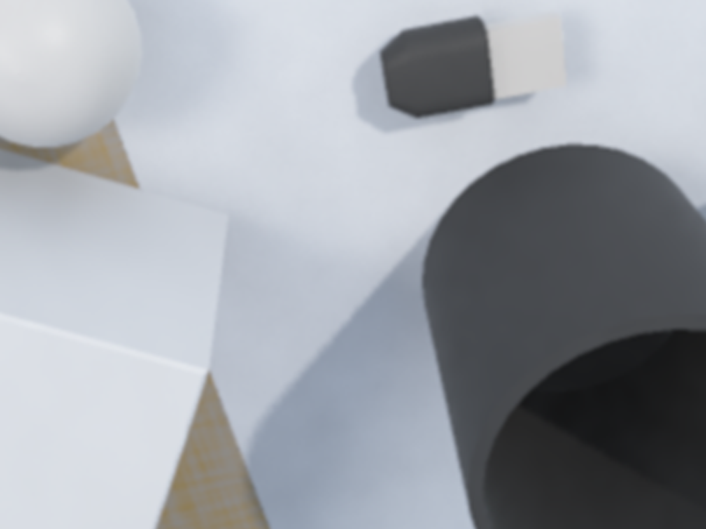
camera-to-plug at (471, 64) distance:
25.7 cm
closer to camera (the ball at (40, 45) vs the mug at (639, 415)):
the ball
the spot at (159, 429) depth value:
22.2 cm
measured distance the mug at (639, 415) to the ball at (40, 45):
17.2 cm
